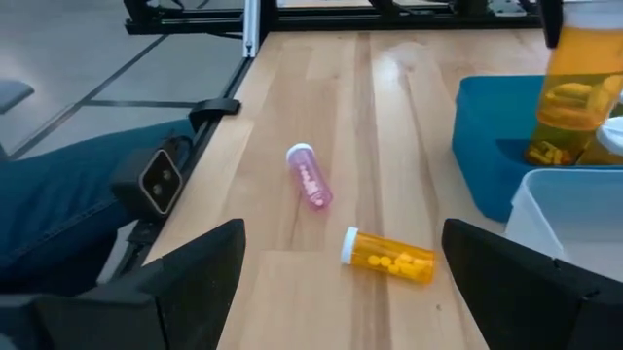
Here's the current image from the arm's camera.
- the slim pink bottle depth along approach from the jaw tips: 0.182 m
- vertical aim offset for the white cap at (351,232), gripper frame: Down by 0.061 m
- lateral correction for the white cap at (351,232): Right
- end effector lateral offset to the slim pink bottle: Left by 0.023 m
